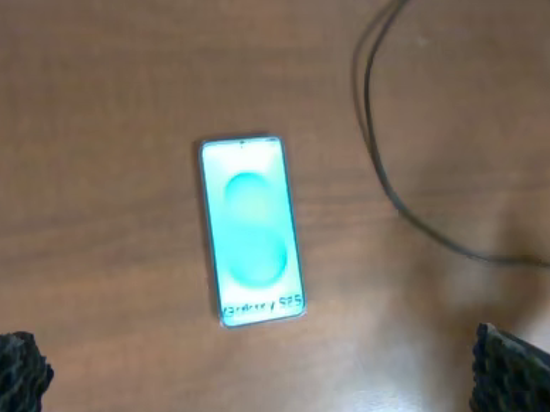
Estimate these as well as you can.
- Longest side of the phone — how long in inches? Just the number.
= 5.8
- I'm about to grab the phone. How wide is it in inches? Just the number.
= 2.7
